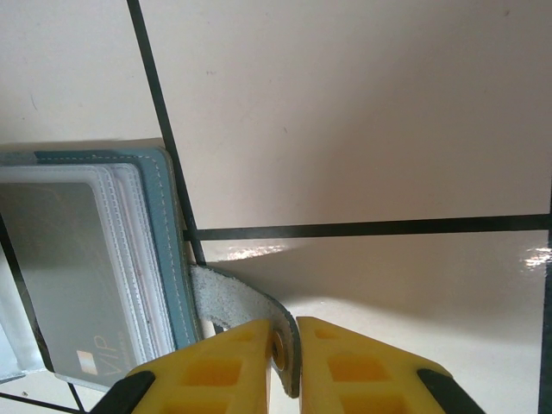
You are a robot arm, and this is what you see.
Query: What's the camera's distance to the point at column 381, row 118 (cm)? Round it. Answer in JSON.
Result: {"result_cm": 8}
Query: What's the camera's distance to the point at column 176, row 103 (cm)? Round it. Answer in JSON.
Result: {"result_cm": 10}
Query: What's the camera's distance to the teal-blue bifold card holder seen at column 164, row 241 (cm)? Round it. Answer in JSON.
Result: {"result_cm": 11}
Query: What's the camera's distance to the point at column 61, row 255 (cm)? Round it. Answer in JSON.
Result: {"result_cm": 13}
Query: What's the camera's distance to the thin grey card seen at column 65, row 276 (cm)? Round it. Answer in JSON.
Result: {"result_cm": 13}
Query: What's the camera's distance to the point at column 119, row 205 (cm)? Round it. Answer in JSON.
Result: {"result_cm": 11}
